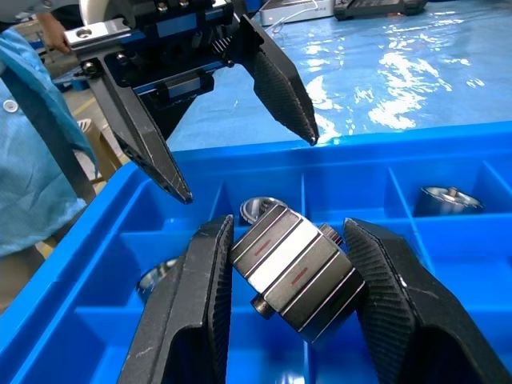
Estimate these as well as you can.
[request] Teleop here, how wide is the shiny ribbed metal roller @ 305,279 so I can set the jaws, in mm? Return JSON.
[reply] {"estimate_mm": 34}
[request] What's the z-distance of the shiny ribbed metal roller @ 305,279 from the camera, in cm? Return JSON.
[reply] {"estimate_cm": 7.8}
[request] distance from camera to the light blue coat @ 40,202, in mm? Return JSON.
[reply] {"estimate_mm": 659}
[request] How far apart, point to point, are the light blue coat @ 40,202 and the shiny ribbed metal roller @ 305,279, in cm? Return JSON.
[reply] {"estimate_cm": 74.2}
